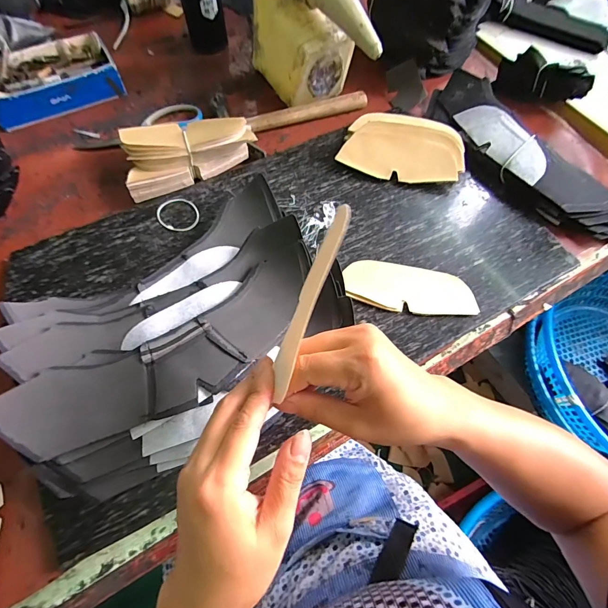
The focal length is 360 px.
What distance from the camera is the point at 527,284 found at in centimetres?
45.2

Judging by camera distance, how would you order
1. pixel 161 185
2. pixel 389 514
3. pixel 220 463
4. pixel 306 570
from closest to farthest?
1. pixel 220 463
2. pixel 306 570
3. pixel 389 514
4. pixel 161 185

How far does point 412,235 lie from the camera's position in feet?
1.56

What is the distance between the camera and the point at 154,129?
0.50 meters

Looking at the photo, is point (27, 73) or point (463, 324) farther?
point (27, 73)

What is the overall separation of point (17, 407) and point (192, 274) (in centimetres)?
19.9

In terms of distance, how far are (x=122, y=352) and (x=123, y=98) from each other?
1.424 ft

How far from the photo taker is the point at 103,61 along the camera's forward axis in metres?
0.56

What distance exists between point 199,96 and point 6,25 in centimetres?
31.0

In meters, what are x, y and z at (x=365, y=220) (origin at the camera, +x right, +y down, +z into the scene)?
(0.083, -0.112, 0.482)

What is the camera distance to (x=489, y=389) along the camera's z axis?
3.600 feet

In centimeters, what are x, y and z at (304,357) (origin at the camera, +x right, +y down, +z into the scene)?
(0.0, 3.4, 23.1)

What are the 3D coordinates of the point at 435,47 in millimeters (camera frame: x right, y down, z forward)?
(202, -396, 556)

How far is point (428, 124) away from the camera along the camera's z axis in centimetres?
52.0

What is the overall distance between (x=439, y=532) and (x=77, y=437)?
0.39 metres

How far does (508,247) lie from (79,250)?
548mm

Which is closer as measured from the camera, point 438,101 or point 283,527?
point 283,527

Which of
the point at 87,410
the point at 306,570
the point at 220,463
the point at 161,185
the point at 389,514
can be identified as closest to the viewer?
the point at 220,463

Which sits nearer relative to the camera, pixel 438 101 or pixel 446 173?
pixel 446 173

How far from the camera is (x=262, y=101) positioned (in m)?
0.60

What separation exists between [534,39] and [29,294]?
0.92 metres

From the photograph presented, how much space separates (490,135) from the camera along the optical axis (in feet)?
1.70

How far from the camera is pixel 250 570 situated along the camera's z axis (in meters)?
0.20
